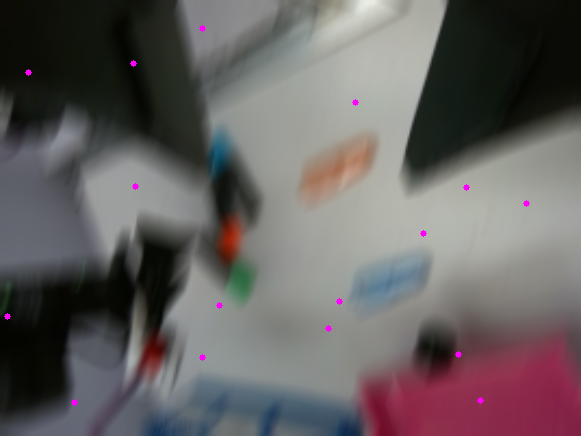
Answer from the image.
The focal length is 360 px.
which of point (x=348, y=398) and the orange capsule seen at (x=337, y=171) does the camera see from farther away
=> point (x=348, y=398)
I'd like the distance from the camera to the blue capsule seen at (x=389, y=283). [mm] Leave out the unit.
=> 347
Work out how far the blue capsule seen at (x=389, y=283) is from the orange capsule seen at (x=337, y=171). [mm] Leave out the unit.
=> 121
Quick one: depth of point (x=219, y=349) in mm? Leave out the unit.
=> 551
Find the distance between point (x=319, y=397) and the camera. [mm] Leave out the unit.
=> 457
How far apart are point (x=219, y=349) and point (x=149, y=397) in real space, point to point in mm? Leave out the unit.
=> 351
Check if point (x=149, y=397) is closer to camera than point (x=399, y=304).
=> no
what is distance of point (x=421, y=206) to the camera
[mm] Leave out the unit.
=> 325
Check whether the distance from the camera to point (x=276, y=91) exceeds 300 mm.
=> yes
